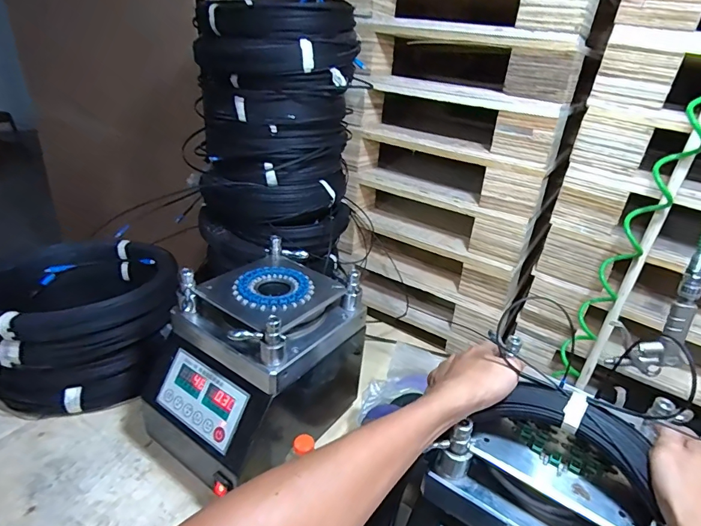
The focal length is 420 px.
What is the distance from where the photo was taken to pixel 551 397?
40.0 centimetres

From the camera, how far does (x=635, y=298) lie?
83.6cm

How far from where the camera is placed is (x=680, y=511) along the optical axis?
296 mm

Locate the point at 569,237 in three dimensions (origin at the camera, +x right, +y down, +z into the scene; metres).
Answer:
(0.461, -0.054, 0.836)

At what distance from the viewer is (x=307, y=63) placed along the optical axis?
2.592 feet

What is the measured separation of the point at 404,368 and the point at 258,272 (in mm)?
308

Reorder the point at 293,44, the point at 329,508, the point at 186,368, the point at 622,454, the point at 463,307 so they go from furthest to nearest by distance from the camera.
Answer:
1. the point at 463,307
2. the point at 293,44
3. the point at 186,368
4. the point at 622,454
5. the point at 329,508

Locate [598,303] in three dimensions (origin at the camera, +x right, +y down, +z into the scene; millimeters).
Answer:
(499, 81, 794)

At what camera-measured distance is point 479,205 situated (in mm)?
930

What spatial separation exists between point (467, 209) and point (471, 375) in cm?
62.0

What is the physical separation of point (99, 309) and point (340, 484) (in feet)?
1.959

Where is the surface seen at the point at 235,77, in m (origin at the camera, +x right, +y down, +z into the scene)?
(-0.221, -0.363, 0.833)

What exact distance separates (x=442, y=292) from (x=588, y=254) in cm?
37.5

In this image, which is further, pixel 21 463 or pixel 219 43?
pixel 219 43

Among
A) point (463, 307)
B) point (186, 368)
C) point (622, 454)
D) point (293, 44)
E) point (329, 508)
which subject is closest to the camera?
point (329, 508)

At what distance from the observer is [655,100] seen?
692mm

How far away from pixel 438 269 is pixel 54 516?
87.2 cm

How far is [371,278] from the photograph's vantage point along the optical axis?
1.270 meters

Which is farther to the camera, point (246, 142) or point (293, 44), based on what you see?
point (246, 142)

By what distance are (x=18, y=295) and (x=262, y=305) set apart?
539mm

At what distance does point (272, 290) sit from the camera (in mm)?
673

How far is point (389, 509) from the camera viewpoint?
0.434 metres

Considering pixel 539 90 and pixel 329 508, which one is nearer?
pixel 329 508
